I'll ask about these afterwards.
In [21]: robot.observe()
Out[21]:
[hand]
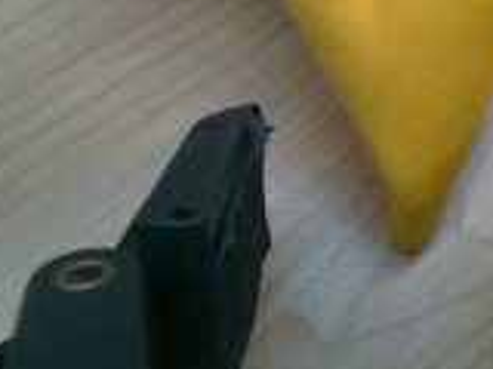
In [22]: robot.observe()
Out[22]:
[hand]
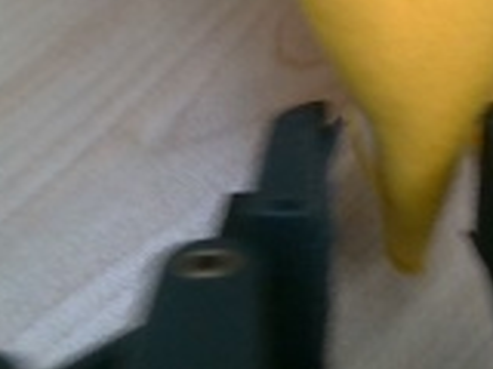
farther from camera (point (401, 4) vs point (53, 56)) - point (53, 56)
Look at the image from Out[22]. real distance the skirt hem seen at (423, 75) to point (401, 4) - 1.0 centimetres
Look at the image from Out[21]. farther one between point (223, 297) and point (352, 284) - point (352, 284)
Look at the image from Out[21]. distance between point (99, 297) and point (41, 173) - 7.4 centimetres
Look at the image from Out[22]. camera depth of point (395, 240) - 9.9 centimetres
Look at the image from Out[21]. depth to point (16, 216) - 13.2 centimetres
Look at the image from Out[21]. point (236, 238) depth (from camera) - 8.1 centimetres
